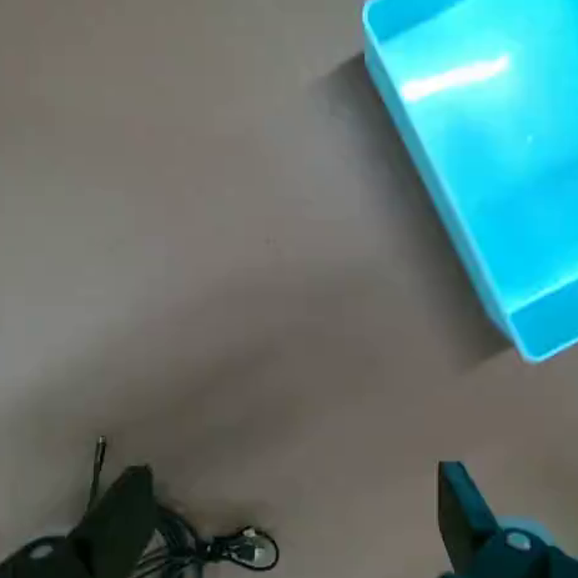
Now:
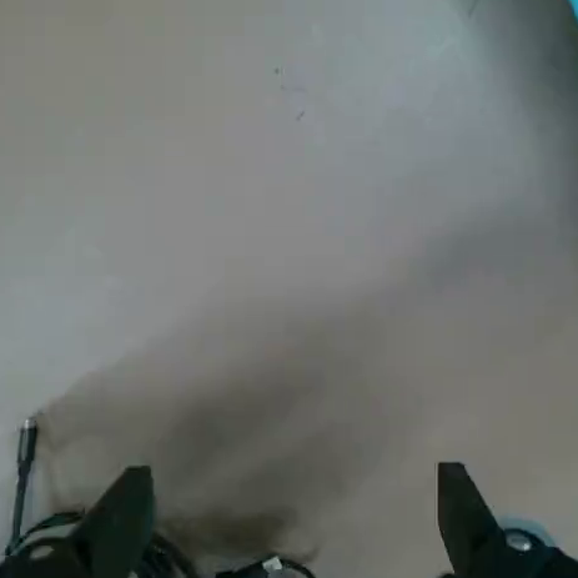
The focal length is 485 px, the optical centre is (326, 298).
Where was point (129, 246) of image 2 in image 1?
[171, 336]
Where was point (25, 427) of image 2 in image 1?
[99, 442]
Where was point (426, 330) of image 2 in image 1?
[350, 394]
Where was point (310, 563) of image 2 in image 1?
[273, 534]
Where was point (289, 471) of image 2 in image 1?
[262, 475]
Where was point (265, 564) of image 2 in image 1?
[245, 532]
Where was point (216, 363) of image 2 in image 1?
[221, 408]
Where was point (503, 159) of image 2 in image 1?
[399, 297]
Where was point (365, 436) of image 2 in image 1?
[310, 456]
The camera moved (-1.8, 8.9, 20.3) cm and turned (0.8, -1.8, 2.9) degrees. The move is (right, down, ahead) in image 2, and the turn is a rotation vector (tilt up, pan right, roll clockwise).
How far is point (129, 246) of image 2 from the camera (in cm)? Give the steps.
In image 1: (171, 336)
Lens distortion: small
With the camera's turn undone = (171, 336) rotated by (-0.8, 1.8, -2.9) degrees = (190, 350)
Parallax in y = 350 - 246 = 104 px
Pixels from centre = 350 - 298 = 52 px
Depth = (focal length · move down - pixels from centre · move ahead) / parallax = (485 · 8.9 - 52 · 20.3) / 104 = (4316.5 - 1055.6) / 104 = 3260.9 / 104 = 31.4 cm
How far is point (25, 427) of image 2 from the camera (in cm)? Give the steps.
In image 1: (99, 442)
Lens distortion: small
With the camera's turn undone = (99, 442) rotated by (-0.8, 1.8, -2.9) degrees = (124, 458)
Parallax in x = 124 - 25 = 99 px
Pixels from centre = 124 - 326 = -202 px
Depth = (focal length · move right - pixels from centre · move ahead) / parallax = (485 · (-1.8) - (-202) · 20.3) / 99 = (-873 - (-4100.6)) / 99 = 3227.6 / 99 = 32.6 cm
